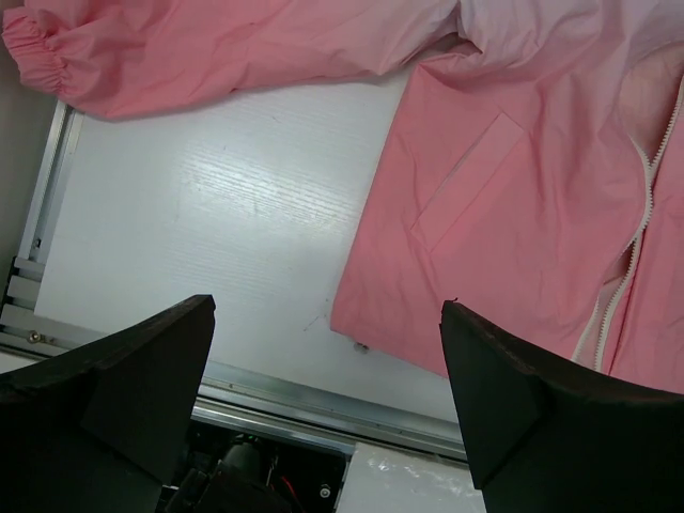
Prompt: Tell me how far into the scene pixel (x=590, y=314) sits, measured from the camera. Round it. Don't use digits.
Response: Forty-two centimetres

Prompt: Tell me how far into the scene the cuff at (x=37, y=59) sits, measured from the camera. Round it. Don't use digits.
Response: Thirty-four centimetres

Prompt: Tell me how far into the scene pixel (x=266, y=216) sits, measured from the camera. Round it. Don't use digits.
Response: Forty-one centimetres

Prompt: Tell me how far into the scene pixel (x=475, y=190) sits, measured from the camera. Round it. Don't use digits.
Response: Forty-one centimetres

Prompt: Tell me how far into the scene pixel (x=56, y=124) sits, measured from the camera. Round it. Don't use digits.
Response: Forty centimetres

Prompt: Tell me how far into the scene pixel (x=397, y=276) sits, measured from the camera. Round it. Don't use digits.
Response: Forty centimetres

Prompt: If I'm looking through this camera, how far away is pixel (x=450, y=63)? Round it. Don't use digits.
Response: Thirty-eight centimetres

